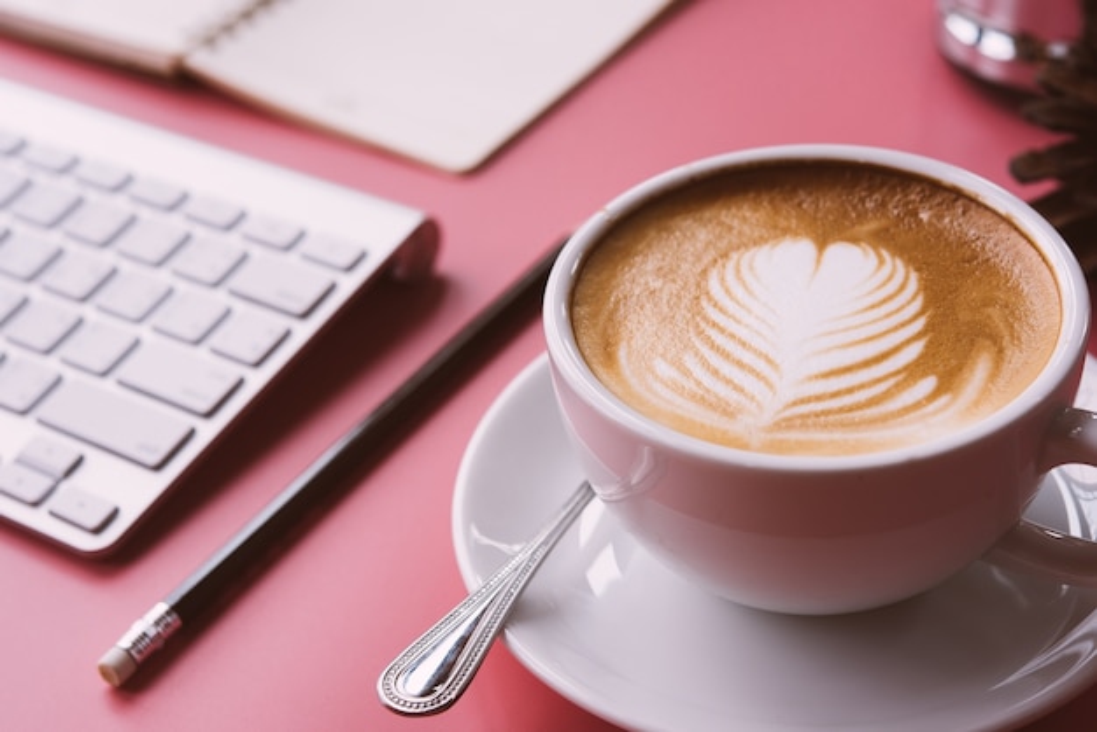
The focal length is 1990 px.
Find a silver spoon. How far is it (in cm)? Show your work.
Pixel: (468, 627)
Endpoints: (396, 711), (591, 489)
Apparent span = √((591 − 396)² + (711 − 489)²) = 295 px
Actual span ≈ 5.4 cm
Depth = focal length × actual span ÷ apparent span = 1990 × 5.4 ÷ 295 = 36.4 cm
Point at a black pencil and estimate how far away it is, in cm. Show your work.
Pixel: (312, 485)
Endpoints: (106, 678), (558, 251)
Apparent span = √((558 − 106)² + (678 − 251)²) = 622 px
Actual span ≈ 13.0 cm
Depth = focal length × actual span ÷ apparent span = 1990 × 13.0 ÷ 622 = 41.6 cm
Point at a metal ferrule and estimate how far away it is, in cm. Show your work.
Pixel: (149, 633)
Endpoints: (127, 652), (174, 612)
Apparent span = √((174 − 127)² + (652 − 612)²) = 62 px
Actual span ≈ 1.2 cm
Depth = focal length × actual span ÷ apparent span = 1990 × 1.2 ÷ 62 = 38.5 cm
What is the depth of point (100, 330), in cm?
45.7
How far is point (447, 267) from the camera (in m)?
0.49
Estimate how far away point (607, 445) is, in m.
0.36
